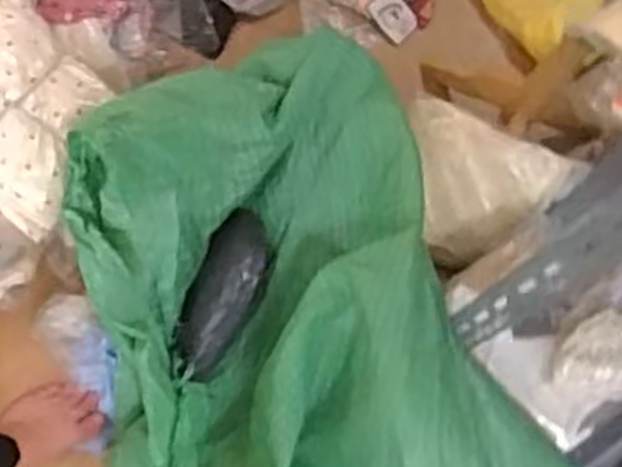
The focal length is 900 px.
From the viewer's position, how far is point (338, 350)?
119.3 cm

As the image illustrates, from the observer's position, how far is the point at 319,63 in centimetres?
126.1

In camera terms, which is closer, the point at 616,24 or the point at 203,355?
the point at 616,24

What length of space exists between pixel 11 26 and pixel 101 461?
2.154ft

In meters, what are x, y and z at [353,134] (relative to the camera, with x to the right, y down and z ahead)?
(0.058, -0.142, 1.306)

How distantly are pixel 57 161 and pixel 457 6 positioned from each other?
760 millimetres

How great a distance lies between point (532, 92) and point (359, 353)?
21.28 inches

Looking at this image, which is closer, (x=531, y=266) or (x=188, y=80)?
(x=531, y=266)

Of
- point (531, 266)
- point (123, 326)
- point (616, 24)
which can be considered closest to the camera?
point (616, 24)

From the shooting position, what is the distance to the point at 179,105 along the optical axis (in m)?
1.206

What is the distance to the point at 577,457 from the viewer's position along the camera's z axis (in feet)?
4.344

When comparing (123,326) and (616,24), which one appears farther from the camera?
(123,326)

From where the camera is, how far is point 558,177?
4.593ft

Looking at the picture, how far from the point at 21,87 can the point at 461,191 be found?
2.250 ft

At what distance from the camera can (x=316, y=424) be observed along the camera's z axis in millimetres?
1207

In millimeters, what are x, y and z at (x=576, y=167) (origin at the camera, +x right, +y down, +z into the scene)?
(381, -98, 1395)

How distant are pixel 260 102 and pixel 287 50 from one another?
0.102 meters

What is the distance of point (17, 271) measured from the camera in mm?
1327

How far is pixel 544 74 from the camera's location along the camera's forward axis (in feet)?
4.796

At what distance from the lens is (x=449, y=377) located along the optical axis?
1176mm

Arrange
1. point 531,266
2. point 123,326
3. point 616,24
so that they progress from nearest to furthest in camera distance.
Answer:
point 616,24 → point 531,266 → point 123,326

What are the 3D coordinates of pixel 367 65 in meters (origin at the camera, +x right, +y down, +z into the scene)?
(0.078, -0.240, 1.309)

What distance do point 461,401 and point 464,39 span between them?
2.199 feet
